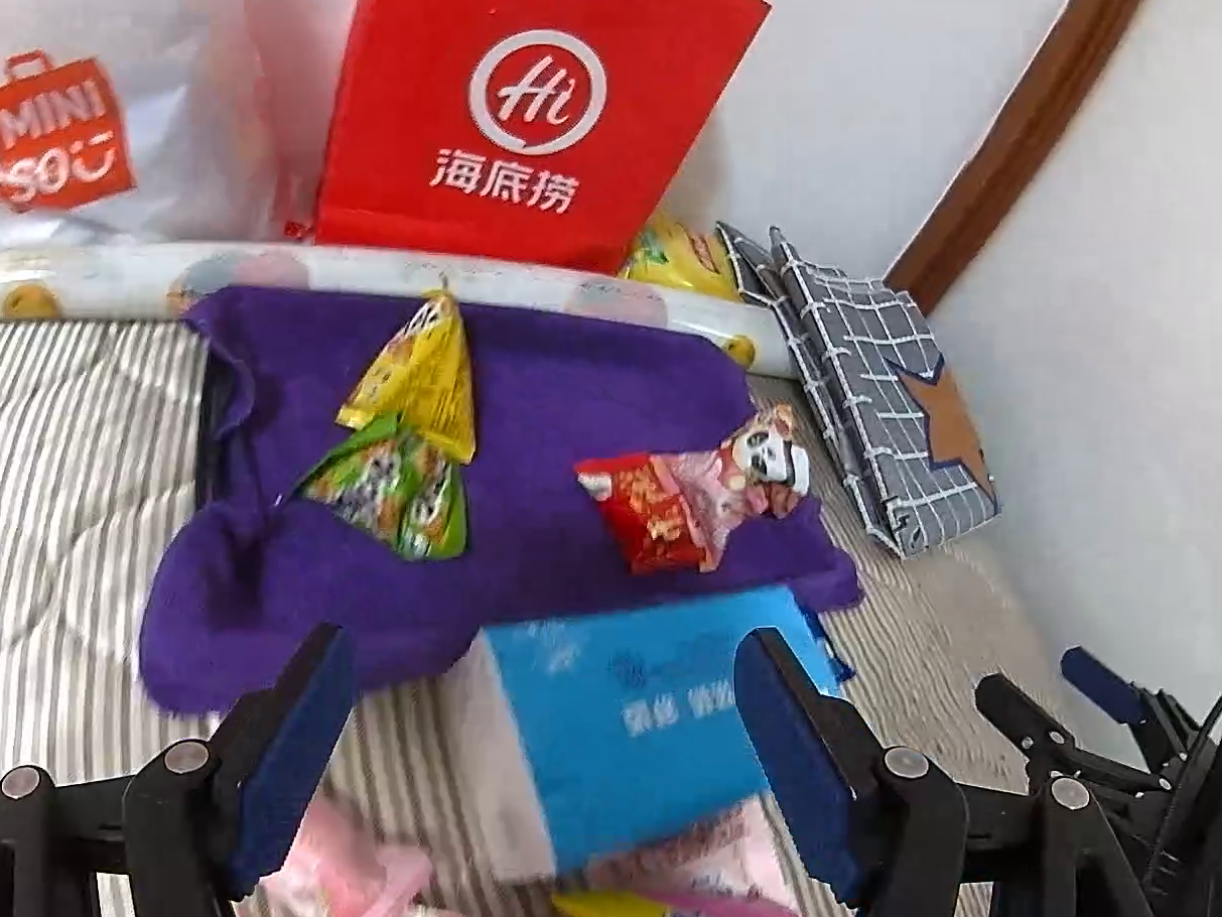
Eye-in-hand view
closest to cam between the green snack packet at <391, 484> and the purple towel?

the green snack packet

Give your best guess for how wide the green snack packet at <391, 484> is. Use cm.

about 4.7 centimetres

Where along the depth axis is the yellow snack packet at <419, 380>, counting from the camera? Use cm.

about 29.8 centimetres

